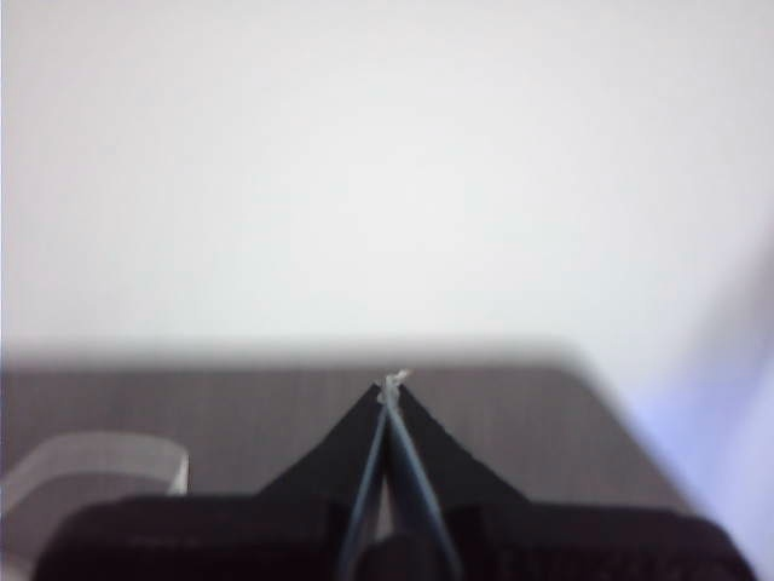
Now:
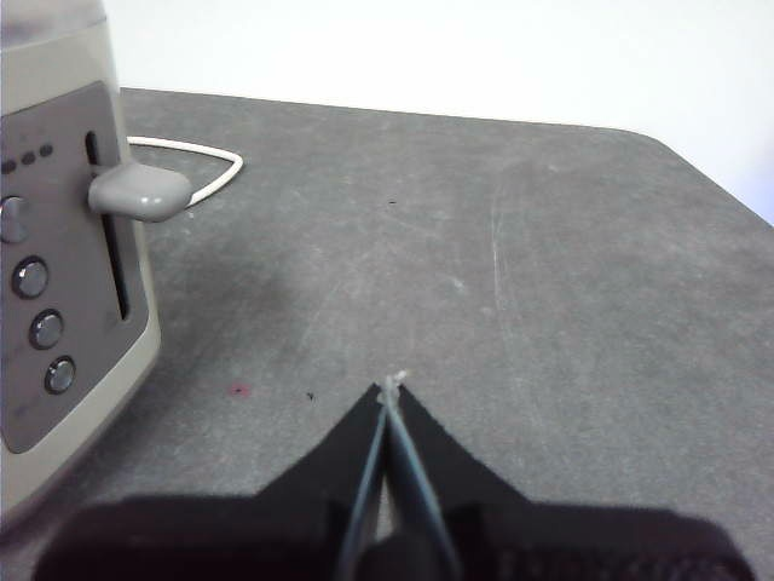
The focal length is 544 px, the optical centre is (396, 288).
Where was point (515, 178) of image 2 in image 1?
hidden
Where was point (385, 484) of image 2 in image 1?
on the gripper
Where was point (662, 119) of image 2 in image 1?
[586, 345]
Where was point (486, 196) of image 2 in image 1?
hidden
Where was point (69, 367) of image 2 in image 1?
out of view
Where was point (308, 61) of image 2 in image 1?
[262, 325]
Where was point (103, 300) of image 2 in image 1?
out of view
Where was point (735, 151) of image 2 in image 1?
[657, 366]
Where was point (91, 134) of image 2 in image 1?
out of view
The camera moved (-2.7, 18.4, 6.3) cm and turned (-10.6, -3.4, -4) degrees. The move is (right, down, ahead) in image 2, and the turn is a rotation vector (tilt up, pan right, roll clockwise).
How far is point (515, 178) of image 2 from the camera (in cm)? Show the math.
Match in image 1: hidden, so can't triangulate
Depth: about 57.0 cm
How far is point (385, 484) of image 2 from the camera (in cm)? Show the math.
Match in image 1: it moves with the camera, so can't triangulate
Depth: about 12.5 cm
